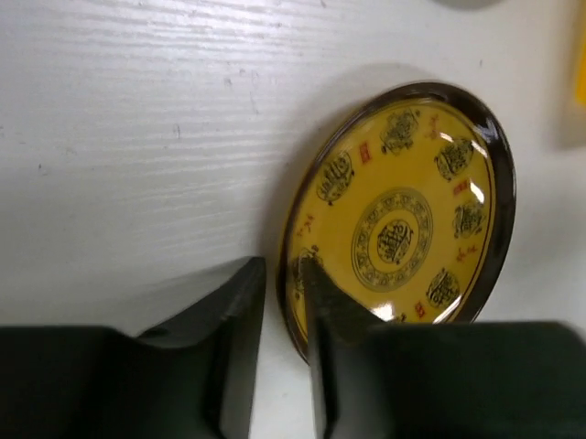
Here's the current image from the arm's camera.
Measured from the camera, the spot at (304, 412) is 18.7 cm away.
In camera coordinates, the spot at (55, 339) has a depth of 3.3 cm.
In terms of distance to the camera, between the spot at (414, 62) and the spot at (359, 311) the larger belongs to the spot at (414, 62).
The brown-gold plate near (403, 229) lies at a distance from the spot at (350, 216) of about 3.5 cm.
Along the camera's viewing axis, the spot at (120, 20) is 10.7 cm out.
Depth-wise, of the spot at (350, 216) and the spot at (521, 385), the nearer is the spot at (521, 385).
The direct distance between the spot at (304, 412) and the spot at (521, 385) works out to 17.9 cm.
